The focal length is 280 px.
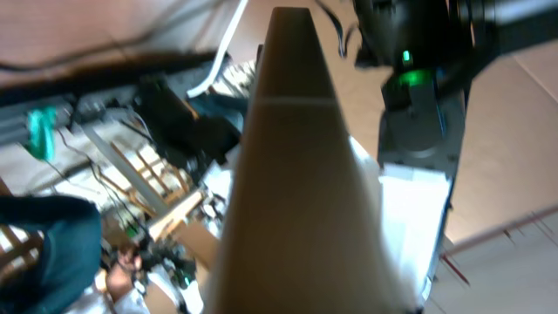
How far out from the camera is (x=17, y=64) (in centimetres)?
24.1

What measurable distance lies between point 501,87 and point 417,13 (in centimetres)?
67.7

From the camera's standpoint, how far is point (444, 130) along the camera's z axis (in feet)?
0.602

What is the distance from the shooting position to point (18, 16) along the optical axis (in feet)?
0.701

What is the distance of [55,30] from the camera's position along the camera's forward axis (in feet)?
0.799

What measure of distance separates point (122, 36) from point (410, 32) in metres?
0.291

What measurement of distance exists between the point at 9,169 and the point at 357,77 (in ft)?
5.040

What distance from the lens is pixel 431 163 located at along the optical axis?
0.659 ft

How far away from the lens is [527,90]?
65.2 cm

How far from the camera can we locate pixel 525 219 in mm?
2820

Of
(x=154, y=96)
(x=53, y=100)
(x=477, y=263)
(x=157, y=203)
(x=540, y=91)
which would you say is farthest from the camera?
(x=477, y=263)

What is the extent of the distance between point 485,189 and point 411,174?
72.3 centimetres

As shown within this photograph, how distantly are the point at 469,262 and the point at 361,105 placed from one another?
323.0 centimetres

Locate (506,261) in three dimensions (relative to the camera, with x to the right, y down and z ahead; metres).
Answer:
(2.360, 1.089, 2.936)

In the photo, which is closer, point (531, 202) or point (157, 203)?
point (531, 202)

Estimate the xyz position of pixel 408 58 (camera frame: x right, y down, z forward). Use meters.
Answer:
(0.085, -0.066, 0.188)

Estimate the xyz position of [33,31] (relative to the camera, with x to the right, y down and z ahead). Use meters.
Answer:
(-0.203, -0.103, 0.230)

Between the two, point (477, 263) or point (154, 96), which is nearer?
point (154, 96)

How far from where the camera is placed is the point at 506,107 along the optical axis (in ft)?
2.237

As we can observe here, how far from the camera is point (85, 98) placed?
0.300m

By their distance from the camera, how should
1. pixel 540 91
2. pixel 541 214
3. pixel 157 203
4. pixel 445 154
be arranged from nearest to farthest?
pixel 445 154
pixel 540 91
pixel 157 203
pixel 541 214

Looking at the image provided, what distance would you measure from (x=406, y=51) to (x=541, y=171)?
2.519ft

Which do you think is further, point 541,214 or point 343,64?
point 541,214
